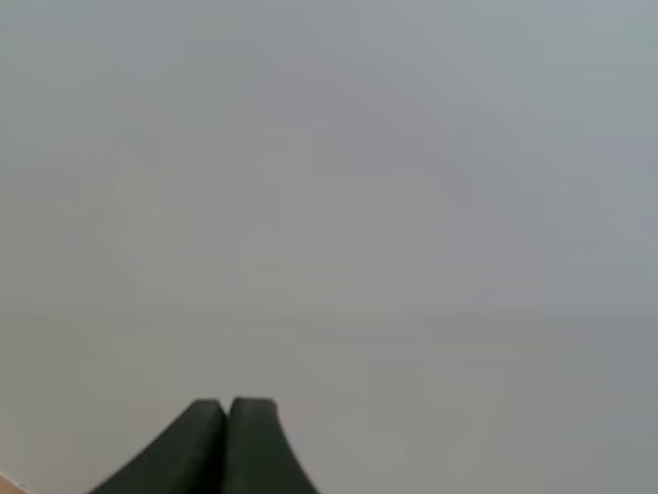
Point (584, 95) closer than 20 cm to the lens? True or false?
false
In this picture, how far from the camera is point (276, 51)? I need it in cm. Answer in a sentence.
The distance from the camera to point (276, 51) is 29.6 cm.
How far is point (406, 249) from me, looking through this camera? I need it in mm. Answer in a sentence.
Point (406, 249) sits 321 mm from the camera.
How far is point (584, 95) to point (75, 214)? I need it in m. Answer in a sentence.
Point (75, 214) lies at a distance from point (584, 95) of about 0.251 m.
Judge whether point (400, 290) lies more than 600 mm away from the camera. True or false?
false
